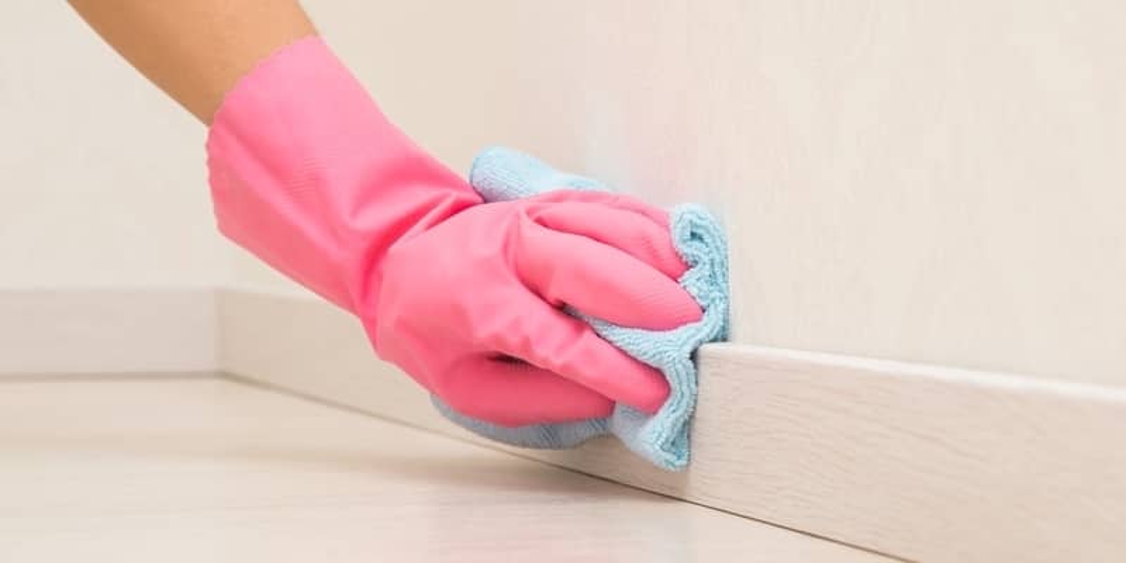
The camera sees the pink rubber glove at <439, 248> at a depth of 116.2 centimetres.
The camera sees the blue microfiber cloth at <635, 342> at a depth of 112.7 centimetres.
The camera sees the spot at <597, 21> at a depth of 128.6 centimetres.
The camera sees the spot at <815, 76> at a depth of 107.9 centimetres.
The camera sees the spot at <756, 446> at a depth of 109.7 centimetres.
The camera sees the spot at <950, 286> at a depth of 99.6 centimetres.
